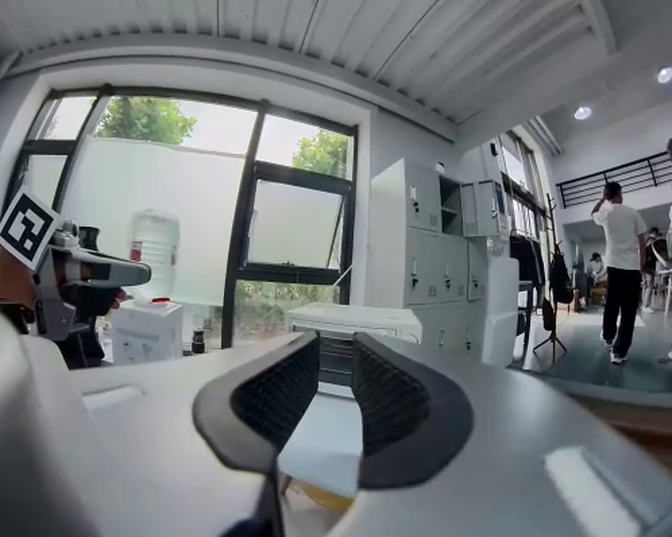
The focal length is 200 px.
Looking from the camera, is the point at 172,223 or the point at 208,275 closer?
the point at 172,223

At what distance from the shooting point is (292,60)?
108.9cm

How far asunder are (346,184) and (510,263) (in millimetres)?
1623

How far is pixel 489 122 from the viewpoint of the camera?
4.845 feet

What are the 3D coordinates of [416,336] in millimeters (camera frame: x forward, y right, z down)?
(549, 221, 194)

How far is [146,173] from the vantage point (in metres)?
1.140

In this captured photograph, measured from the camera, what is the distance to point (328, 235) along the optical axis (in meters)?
1.828

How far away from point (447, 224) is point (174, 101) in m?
2.549

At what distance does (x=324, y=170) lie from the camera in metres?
1.703

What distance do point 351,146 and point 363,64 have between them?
0.760 metres

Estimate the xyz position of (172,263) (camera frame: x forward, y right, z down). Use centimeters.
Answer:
(88.1, -82.8, 0.2)

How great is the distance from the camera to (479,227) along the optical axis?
1.226 meters

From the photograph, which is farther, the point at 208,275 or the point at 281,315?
the point at 281,315

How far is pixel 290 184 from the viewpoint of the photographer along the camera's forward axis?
1.560 metres

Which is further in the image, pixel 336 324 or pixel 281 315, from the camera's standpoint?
pixel 281 315

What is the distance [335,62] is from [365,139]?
0.746 meters

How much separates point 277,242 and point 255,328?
0.715m

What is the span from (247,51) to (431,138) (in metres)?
1.916

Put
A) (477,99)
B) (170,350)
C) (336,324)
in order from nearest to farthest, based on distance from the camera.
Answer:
(336,324), (170,350), (477,99)

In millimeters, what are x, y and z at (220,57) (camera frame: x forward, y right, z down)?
(934, -901, -1573)

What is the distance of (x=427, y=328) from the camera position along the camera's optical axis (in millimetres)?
1162

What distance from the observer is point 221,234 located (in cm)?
139.4

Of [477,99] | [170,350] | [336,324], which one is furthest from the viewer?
[477,99]
